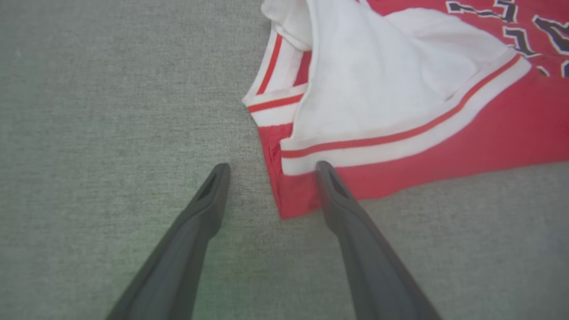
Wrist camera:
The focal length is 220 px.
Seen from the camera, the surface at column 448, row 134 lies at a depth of 11.6 centimeters.
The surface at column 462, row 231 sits 11.2 centimeters from the camera.
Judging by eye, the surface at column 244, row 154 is 11.5 centimeters from the camera.
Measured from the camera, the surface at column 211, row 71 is 12.9 centimeters away.
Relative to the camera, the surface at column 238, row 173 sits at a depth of 11.2 centimeters.
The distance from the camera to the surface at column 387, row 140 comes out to 11.1 centimeters.
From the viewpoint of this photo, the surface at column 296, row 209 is 10.7 centimeters away.
